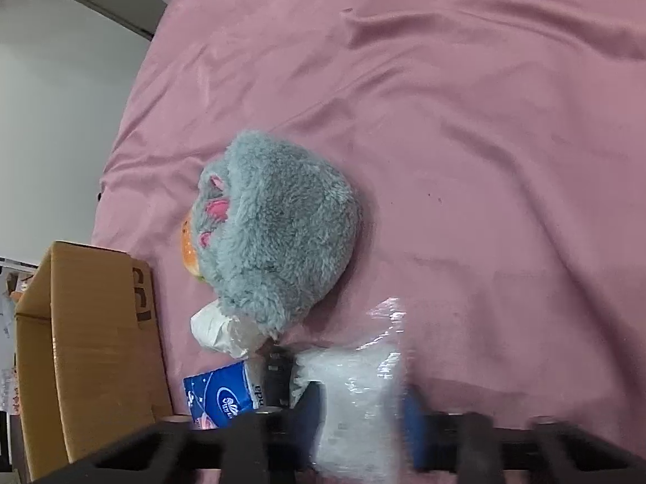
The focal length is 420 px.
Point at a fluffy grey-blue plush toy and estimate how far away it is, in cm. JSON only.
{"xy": [273, 221], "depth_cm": 17.6}
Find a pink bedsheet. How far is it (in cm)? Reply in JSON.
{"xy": [559, 119], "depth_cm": 15.7}
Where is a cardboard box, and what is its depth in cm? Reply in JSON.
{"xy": [88, 341], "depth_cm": 24.9}
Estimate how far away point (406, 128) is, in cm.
20.2
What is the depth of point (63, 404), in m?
0.213
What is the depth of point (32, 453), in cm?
27.7
